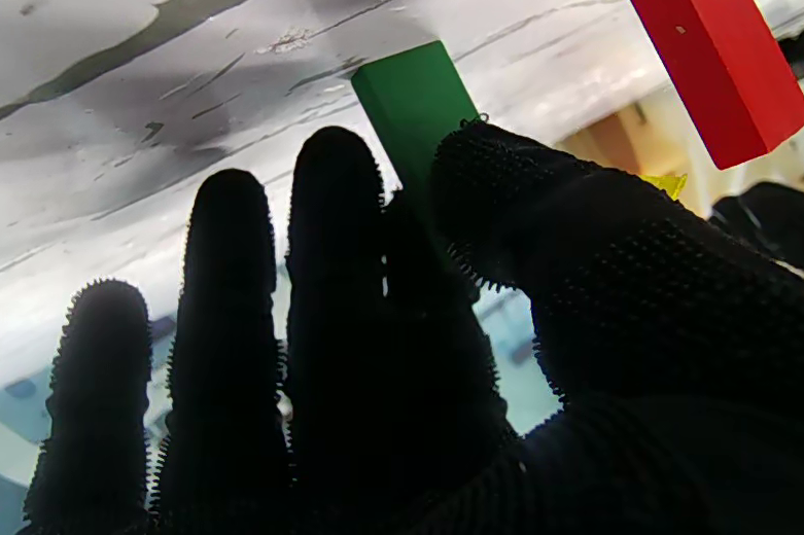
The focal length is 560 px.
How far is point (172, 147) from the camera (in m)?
0.100
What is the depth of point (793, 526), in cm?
4.5
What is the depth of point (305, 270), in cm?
10.2
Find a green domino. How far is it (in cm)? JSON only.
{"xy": [412, 92], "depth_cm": 10.2}
